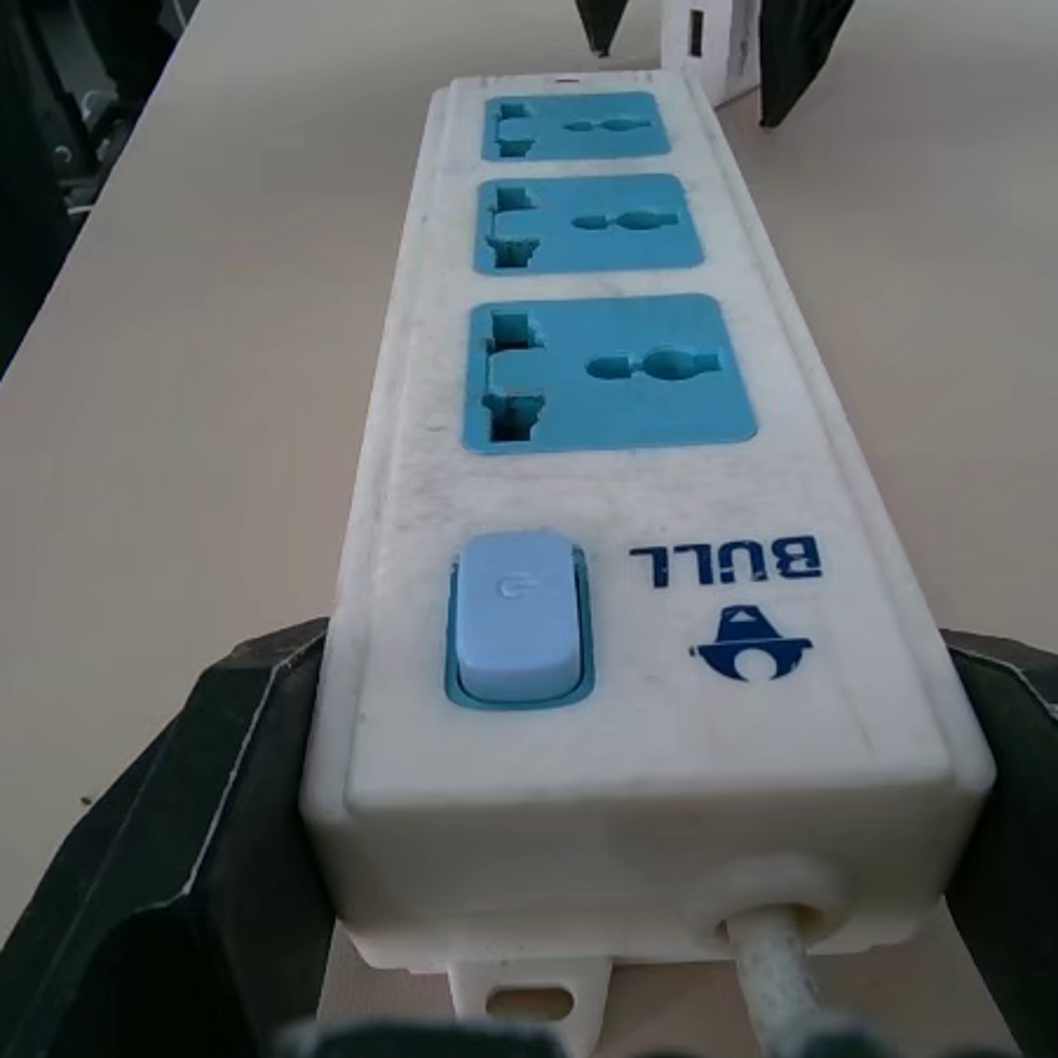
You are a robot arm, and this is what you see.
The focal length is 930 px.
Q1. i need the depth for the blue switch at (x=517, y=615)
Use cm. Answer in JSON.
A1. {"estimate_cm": 7.8}

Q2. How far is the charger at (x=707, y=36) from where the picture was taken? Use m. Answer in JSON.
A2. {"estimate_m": 0.256}

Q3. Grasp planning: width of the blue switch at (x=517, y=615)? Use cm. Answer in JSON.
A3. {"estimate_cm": 1.1}

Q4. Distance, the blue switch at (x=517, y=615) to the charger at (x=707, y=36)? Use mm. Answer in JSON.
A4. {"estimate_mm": 238}

